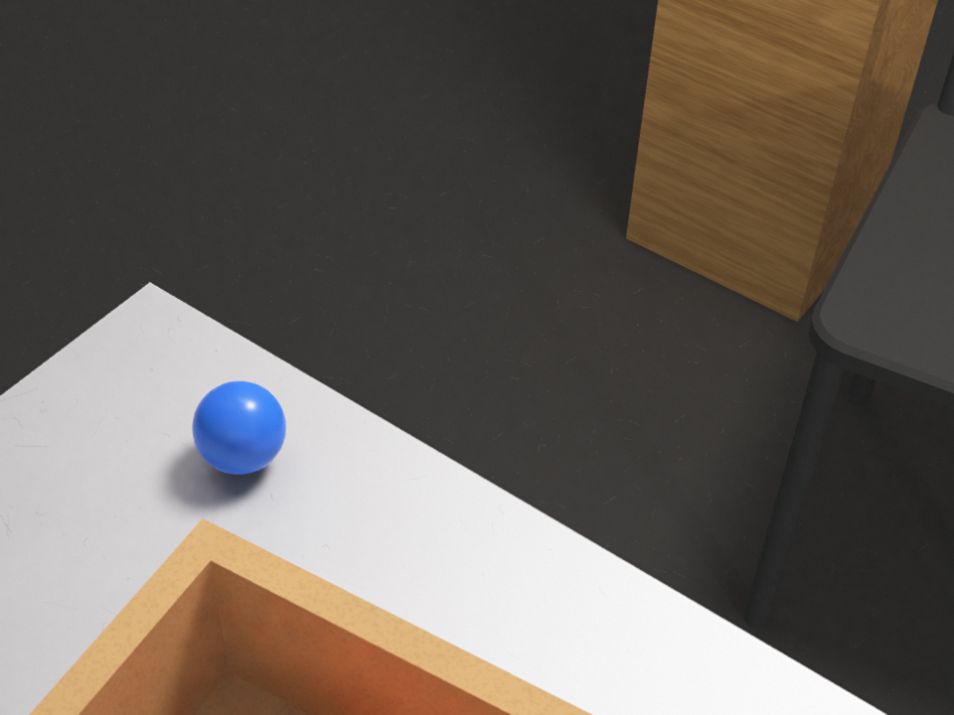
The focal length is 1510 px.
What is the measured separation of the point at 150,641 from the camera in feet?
1.676

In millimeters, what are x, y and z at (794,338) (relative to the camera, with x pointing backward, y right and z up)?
(-2007, 421, 26)

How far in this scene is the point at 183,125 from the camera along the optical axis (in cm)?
228.1

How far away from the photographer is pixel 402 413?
1.893m

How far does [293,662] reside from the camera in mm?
547

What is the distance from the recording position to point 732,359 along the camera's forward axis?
1.975 metres

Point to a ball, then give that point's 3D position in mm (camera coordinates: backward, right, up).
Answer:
[238, 427], at (-624, -98, -29)

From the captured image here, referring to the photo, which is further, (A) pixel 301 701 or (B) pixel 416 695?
(A) pixel 301 701

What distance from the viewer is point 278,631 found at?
0.537 m

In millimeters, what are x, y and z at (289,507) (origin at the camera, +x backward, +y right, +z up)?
(-640, -79, -64)

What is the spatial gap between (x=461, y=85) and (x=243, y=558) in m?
1.909

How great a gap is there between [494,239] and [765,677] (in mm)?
1564

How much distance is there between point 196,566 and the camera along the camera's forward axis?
1.728 ft

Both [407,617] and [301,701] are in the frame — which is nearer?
[301,701]

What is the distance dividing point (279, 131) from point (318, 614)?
1.831 m

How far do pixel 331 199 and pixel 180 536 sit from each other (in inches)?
62.12

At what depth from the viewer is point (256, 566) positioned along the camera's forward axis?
0.527 meters

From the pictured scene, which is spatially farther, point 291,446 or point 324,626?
point 291,446
